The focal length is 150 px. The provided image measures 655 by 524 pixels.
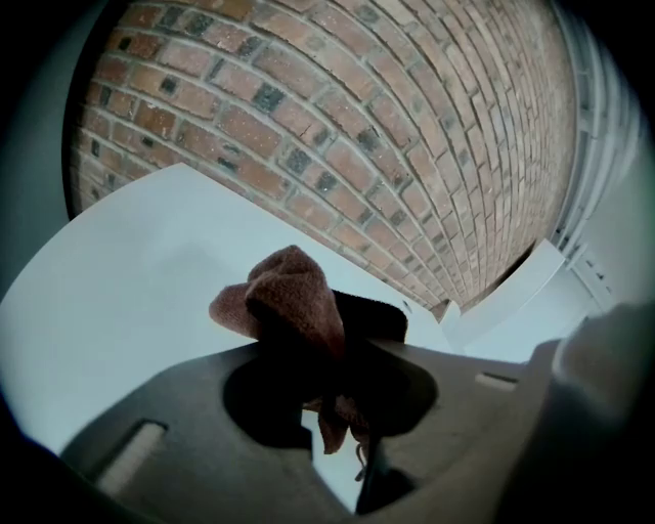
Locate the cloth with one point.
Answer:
(291, 298)

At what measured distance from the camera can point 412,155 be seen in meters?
0.262

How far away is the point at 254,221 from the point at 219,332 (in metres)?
0.189

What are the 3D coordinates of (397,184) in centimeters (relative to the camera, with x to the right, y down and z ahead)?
(15.5, -16.2, 30.4)

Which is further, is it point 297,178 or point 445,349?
point 445,349

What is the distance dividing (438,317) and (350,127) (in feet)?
3.444

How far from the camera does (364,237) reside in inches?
15.32

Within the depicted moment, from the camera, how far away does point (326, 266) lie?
31.9 cm

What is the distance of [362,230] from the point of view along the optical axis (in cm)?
37.3

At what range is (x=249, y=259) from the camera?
0.622 ft

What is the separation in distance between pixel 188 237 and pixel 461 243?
74.9cm

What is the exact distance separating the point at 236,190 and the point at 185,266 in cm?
19.5

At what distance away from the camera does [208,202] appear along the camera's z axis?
0.195 m

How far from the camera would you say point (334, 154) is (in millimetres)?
247

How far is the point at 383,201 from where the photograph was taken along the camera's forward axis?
0.326m

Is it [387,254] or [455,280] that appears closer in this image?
[387,254]

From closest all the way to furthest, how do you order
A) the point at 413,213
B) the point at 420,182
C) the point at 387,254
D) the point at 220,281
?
the point at 220,281, the point at 420,182, the point at 413,213, the point at 387,254

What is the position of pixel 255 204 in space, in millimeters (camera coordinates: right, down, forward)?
(-143, -108, 283)
